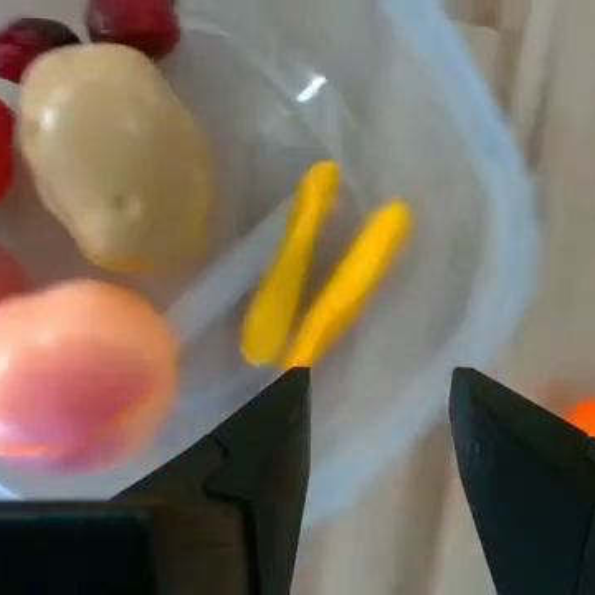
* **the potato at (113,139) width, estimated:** 4 centimeters.
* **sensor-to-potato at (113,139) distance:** 13 centimeters.
